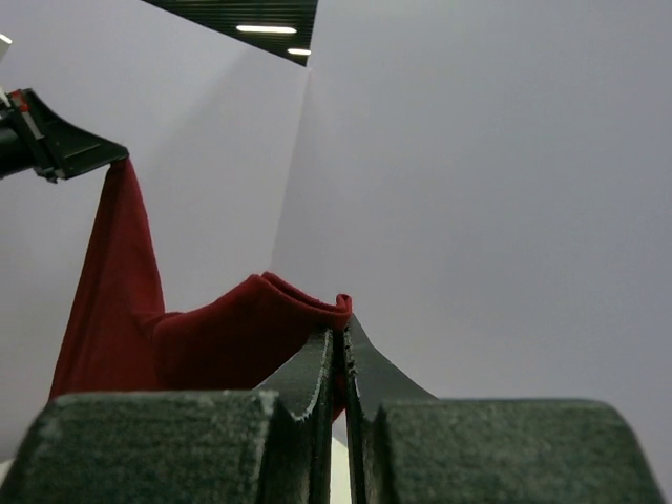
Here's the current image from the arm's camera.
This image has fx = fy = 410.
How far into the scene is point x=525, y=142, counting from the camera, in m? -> The camera is 0.787 m from point x=525, y=142.
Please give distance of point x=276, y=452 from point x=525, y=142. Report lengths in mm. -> About 863 mm apart.
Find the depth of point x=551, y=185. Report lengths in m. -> The camera is 0.764 m from point x=551, y=185.
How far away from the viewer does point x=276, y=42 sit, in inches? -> 112.9 in from the camera.
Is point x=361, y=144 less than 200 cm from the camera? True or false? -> True.
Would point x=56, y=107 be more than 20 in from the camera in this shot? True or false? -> True.
